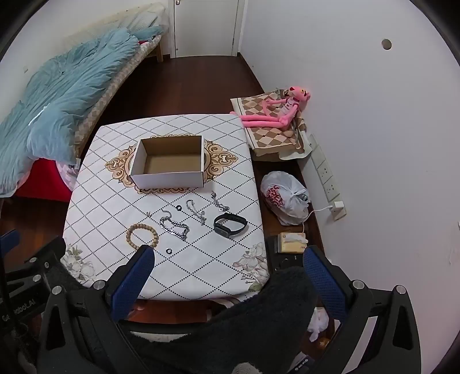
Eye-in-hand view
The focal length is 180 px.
Q1. how long the white plastic bag at (286,196) is? Roughly is fine.
A1. 311 millimeters

Q2. Set the gripper width for the white plastic bag at (286,196): how wide is it? Roughly is fine.
A2. 192 millimeters

Q3. Estimate depth: the cardboard box at (163,161). Roughly is fine.
A3. 477 millimeters

Q4. At what distance from the camera does the pink plush toy at (297,99) appear? Roughly is fine.
A4. 785 millimeters

